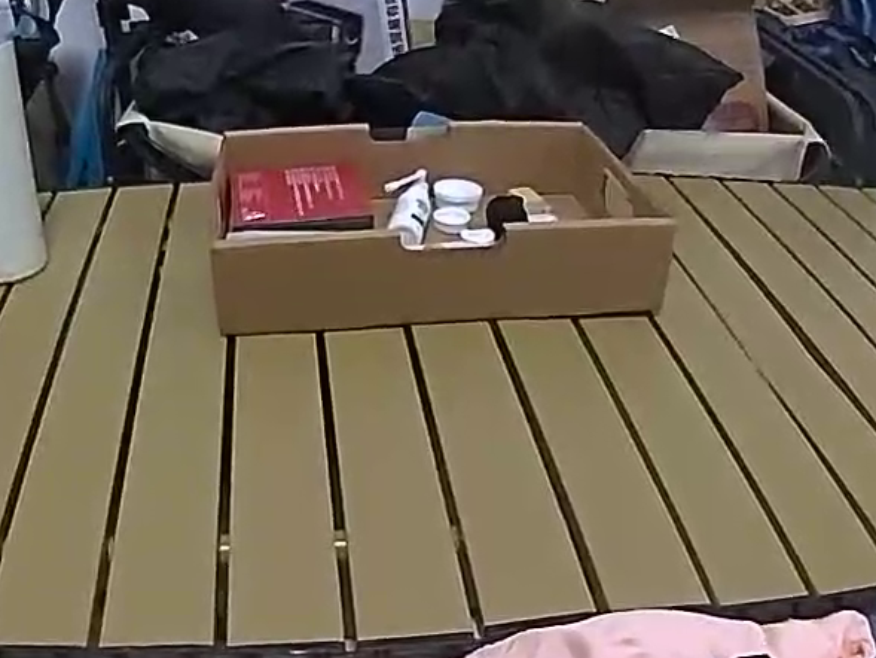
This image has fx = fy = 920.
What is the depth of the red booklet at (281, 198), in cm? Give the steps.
Physical size ≈ 10.9 cm
Endpoints: (228, 201), (369, 194)
Size in the image = √((369 − 228)² + (201 − 194)²) = 141 px
Depth = focal length × physical size ÷ size in the image = 920 × 10.9 ÷ 141 = 71.1 cm
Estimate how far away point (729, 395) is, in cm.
54.3
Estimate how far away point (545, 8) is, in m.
1.05
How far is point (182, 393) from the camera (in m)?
0.56
